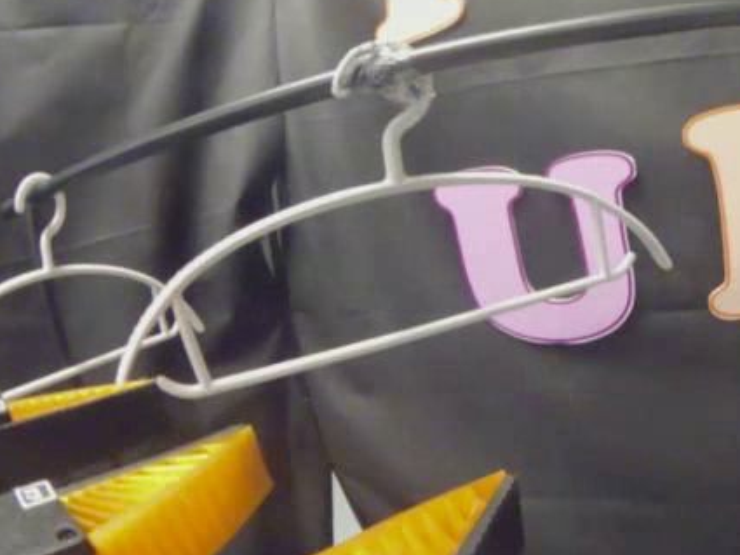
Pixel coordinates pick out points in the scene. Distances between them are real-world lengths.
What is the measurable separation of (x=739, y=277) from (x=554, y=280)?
255 millimetres

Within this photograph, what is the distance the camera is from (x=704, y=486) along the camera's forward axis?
634 mm

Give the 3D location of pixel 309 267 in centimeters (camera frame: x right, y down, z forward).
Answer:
(-11.2, -1.9, 100.0)

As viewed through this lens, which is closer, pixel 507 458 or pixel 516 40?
pixel 516 40

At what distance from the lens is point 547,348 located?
2.431 feet

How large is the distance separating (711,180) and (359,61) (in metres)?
0.510

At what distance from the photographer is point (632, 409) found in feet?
2.236

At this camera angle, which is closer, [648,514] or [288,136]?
[648,514]

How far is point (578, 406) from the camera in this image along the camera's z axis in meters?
0.727

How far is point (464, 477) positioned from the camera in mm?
856

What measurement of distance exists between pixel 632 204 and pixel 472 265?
257mm

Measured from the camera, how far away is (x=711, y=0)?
0.546 m

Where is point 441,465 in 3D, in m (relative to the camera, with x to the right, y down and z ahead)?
(0.093, 0.346, 0.876)

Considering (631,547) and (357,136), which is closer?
(631,547)

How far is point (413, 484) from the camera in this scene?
0.915 metres

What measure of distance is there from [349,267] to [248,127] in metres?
0.309

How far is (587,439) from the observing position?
72.7 cm

